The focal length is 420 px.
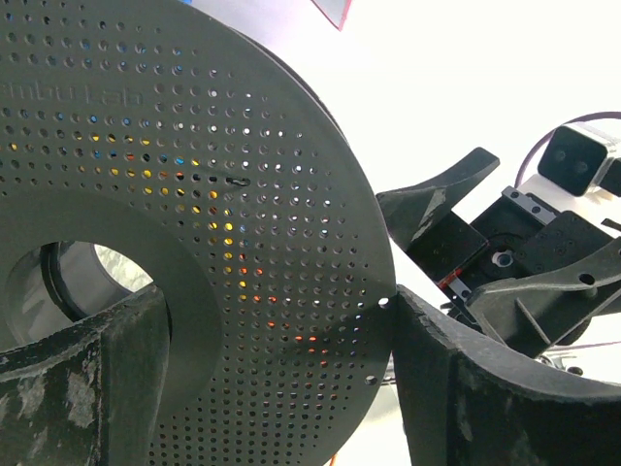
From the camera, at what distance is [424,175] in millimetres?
806

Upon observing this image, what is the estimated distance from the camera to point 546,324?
25.5cm

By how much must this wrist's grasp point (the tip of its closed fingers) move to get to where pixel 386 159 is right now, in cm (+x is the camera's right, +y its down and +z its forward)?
(15.4, -15.7, 65.1)

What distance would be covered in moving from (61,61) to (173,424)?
4.60 inches

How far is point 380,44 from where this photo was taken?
73.6cm

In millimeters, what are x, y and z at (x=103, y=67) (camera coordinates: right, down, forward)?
(-53, -42, 105)

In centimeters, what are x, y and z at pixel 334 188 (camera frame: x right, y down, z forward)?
(0.7, -1.2, 11.8)

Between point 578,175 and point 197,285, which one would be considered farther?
point 578,175

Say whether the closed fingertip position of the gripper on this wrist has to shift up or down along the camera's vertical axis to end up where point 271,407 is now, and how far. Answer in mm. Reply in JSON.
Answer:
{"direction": "down", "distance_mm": 41}

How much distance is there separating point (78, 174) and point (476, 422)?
4.49 inches

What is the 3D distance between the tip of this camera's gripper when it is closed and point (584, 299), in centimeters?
20.3

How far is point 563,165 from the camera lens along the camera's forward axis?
1.016 feet

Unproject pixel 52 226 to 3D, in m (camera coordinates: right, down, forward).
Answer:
(-0.076, -0.002, 0.120)

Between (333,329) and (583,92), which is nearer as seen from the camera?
(333,329)

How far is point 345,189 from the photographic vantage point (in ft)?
0.39

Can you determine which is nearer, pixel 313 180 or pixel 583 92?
pixel 313 180

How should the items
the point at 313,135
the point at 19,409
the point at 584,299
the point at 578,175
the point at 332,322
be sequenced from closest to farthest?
the point at 19,409
the point at 313,135
the point at 332,322
the point at 584,299
the point at 578,175

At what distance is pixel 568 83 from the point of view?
75.3 cm

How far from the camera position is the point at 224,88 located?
108 mm

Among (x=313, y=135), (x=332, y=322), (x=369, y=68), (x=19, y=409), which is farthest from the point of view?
(x=369, y=68)

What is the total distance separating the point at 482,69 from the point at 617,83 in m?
0.23

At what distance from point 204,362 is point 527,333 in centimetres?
20.4

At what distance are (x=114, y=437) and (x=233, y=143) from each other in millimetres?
77

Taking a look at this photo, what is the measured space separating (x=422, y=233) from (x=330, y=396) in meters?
0.21

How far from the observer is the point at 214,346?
0.436 feet

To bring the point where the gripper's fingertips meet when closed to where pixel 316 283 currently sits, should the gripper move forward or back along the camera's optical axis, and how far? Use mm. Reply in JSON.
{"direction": "back", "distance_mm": 21}

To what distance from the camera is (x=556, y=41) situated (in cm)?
73.1
